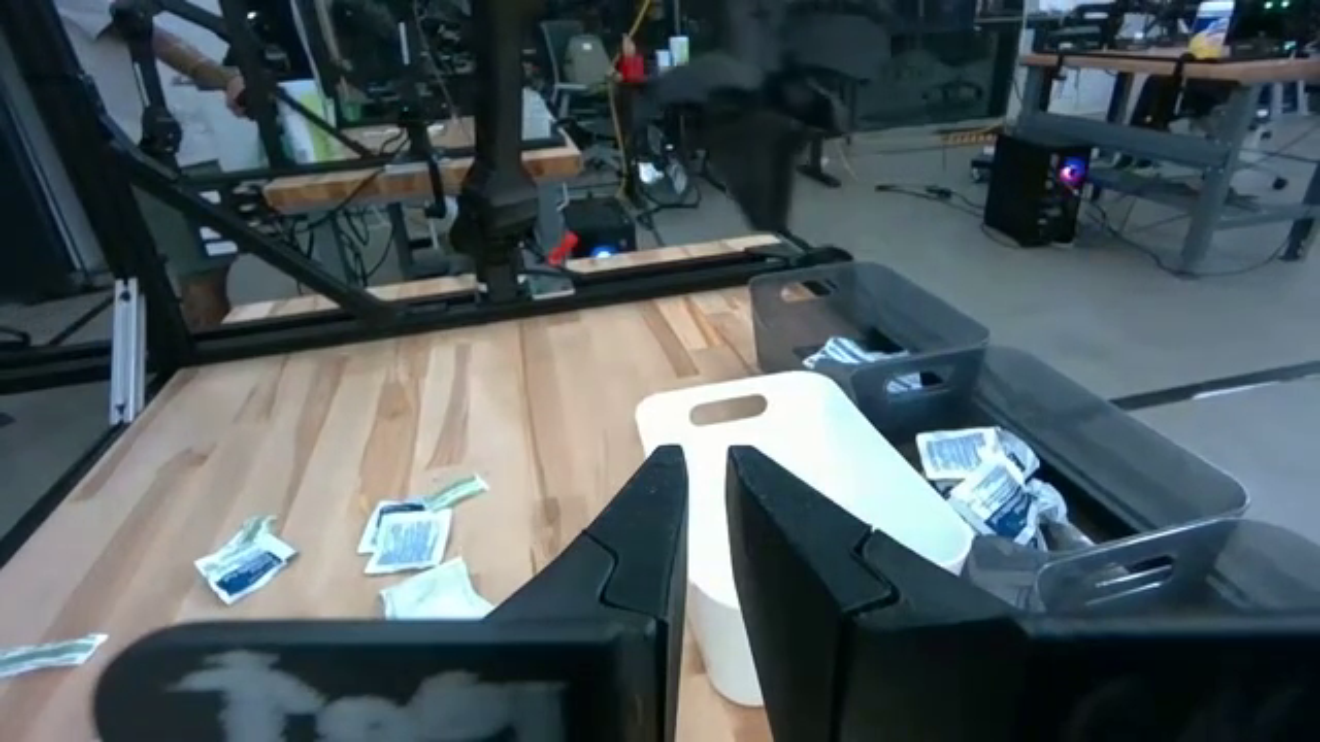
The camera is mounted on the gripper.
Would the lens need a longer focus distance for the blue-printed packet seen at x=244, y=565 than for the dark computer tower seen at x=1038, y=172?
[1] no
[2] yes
[1] no

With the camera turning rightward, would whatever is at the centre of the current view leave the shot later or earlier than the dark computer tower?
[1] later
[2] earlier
[2] earlier

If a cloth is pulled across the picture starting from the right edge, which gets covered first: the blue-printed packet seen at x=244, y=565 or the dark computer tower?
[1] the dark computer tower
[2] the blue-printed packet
[1] the dark computer tower

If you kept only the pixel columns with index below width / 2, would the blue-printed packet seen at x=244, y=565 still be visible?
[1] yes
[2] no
[1] yes

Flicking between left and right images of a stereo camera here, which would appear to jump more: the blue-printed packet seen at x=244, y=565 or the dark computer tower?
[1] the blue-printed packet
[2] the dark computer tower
[1] the blue-printed packet

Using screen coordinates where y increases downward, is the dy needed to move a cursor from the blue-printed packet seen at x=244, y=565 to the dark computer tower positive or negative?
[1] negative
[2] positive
[1] negative

